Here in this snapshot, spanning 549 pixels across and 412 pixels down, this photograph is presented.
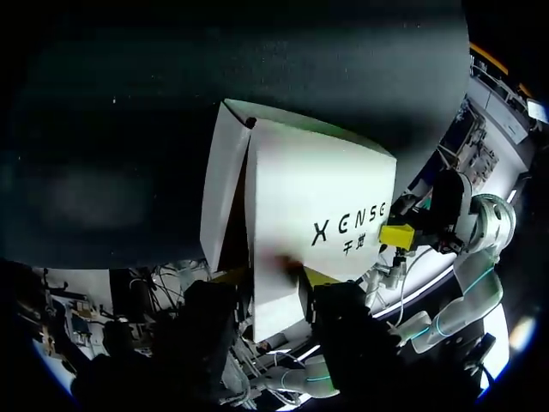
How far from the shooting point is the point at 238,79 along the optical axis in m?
0.087

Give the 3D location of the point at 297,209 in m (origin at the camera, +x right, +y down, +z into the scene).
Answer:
(0.012, 0.004, 0.099)

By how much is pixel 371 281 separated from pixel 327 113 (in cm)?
150.3

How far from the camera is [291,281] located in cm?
11.2

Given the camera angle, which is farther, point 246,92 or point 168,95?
point 246,92

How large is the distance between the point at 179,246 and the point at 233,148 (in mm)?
145

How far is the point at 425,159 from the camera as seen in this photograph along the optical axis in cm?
43.5

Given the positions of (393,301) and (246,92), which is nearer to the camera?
(246,92)

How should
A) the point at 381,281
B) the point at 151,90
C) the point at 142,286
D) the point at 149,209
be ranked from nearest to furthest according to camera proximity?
the point at 151,90, the point at 149,209, the point at 142,286, the point at 381,281

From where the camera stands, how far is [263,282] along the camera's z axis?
0.324ft

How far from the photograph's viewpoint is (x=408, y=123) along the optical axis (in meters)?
0.214

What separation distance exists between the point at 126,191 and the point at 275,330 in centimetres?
15.7

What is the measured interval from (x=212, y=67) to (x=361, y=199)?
0.145m

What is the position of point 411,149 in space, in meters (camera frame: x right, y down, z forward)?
(0.294, -0.113, 0.302)

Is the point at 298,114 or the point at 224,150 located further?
the point at 298,114

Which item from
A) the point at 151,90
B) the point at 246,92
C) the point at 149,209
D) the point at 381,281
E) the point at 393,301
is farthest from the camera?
the point at 393,301

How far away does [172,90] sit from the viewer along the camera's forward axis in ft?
0.238

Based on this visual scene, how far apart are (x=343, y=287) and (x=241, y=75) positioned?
0.128 m

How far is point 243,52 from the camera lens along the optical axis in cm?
7.5

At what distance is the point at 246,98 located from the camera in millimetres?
98

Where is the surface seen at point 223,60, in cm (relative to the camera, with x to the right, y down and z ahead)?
(-2.9, -7.7, 7.4)

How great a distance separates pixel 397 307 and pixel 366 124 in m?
5.628

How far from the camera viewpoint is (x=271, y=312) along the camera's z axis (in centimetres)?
11.0
